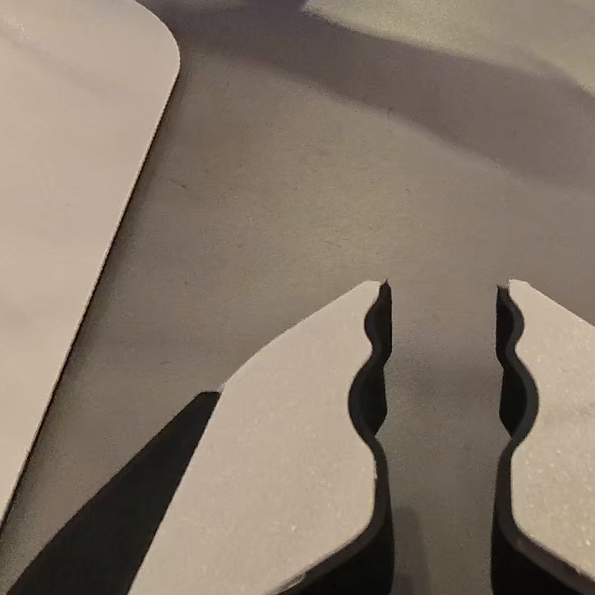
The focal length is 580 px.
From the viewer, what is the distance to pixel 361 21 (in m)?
0.266

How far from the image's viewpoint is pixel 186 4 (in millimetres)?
248

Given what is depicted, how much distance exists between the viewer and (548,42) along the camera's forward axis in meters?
0.289

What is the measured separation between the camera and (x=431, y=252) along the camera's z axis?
0.206 meters

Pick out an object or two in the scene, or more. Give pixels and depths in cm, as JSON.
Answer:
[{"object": "grey table", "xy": [502, 63], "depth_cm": 27.2}]

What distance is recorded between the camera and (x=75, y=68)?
0.216m

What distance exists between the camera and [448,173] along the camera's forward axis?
0.227 meters

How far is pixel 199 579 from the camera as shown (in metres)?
0.068

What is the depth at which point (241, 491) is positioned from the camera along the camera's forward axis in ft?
0.258
